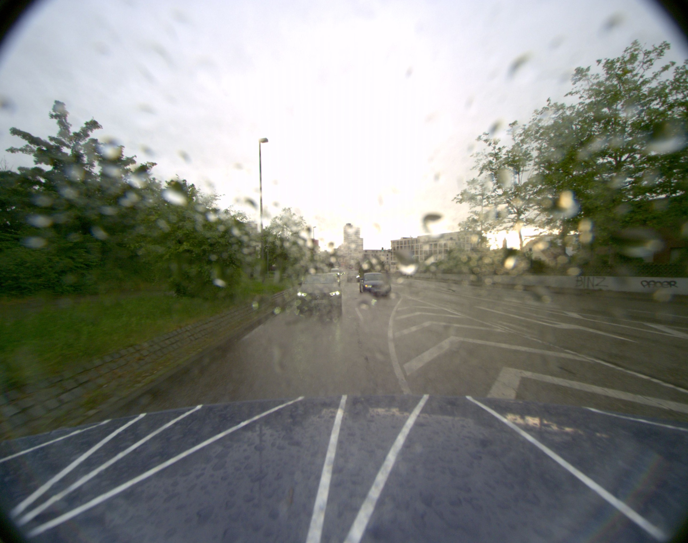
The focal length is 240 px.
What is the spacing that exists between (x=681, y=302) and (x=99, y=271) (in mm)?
25083

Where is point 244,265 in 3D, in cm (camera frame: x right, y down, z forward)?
(-329, -30, 789)

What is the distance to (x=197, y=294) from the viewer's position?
24.2 feet

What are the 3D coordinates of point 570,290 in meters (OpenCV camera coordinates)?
(15.56, 1.11, 16.69)

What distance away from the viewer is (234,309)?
7.65 m

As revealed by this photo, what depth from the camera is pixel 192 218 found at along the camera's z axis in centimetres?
678

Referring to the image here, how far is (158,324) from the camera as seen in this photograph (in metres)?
5.02

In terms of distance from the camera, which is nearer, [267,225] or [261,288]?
[261,288]

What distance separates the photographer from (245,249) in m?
7.92

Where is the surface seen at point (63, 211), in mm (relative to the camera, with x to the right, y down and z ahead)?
(-11299, -2494, 9679)

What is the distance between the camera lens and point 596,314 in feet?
28.2

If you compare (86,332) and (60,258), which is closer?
(86,332)

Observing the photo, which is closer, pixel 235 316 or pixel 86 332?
pixel 86 332

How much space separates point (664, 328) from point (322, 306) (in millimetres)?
9921

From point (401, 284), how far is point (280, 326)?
20.3 metres

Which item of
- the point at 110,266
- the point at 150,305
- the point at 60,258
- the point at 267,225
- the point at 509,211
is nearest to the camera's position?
the point at 150,305

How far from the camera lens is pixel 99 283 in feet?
34.5

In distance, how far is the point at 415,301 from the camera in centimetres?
1255

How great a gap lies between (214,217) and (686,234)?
73.6 feet

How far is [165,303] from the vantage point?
598cm

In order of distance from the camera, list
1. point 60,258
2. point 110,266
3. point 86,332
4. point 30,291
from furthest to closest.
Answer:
point 110,266 > point 60,258 > point 30,291 > point 86,332

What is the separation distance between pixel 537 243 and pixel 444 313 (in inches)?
2962

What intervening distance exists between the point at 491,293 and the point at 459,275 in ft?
60.8
